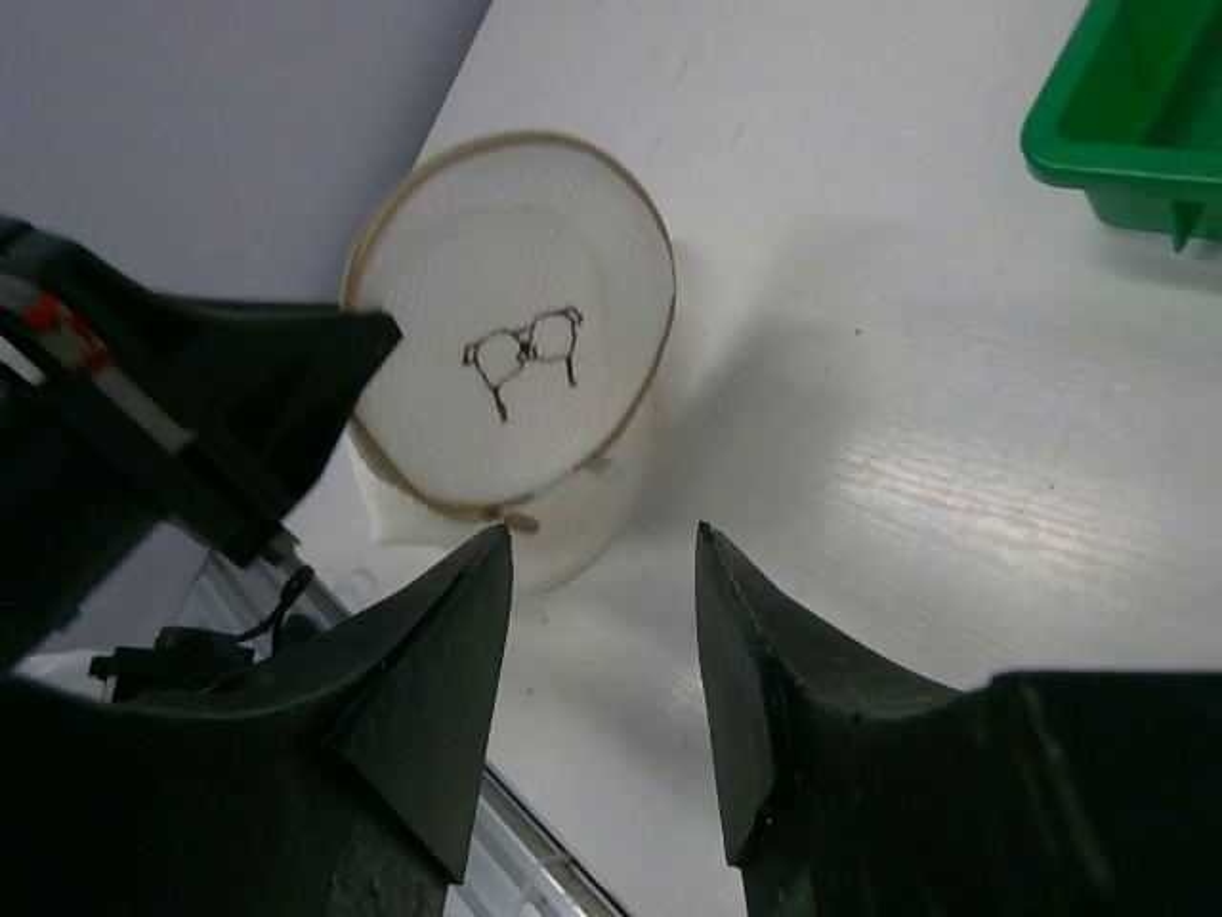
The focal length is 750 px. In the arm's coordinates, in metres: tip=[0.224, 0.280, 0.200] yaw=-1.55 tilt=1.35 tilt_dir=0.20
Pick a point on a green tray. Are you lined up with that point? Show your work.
Green tray: at (1121, 128)
Going straight down, the gripper lands at: (937, 661)
Offset right in the image: about 0.107 m
Offset up in the image: about 0.181 m
Image right, in the arm's axes = (cos(yaw), sin(yaw)) = (cos(-1.55), sin(-1.55)) = (0.021, -1.000)
Image up, in the arm's axes = (-sin(yaw), cos(yaw)) = (1.000, 0.021)
Move = offset right * image right + offset up * image up = 0.107 * (0.021, -1.000) + 0.181 * (1.000, 0.021) = (0.183, -0.103) m
Target = tip + move = (0.224, 0.280) + (0.183, -0.103) = (0.407, 0.177) m
Distance to move = sqrt(0.183^2 + (-0.103)^2) = 0.210 m
Lined up (within 0.02 m)? 0.210 >= 0.02, so no
